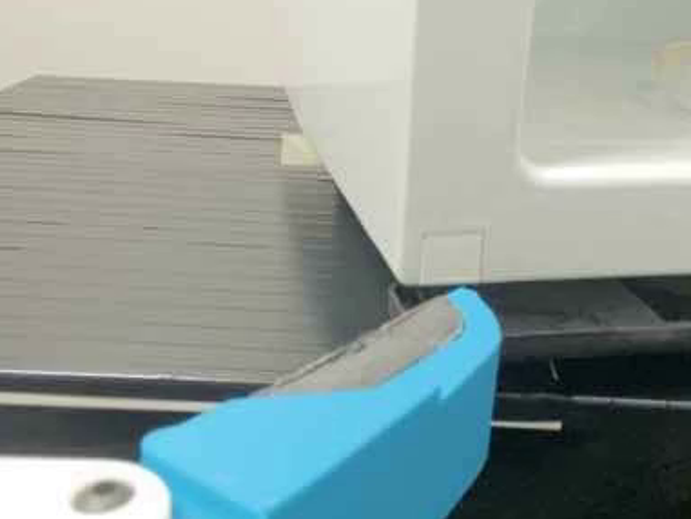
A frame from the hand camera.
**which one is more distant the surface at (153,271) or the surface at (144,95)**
surface at (144,95)

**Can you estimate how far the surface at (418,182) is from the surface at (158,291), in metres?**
0.145

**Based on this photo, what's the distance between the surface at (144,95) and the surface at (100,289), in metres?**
0.429

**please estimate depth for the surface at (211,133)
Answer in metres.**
0.597

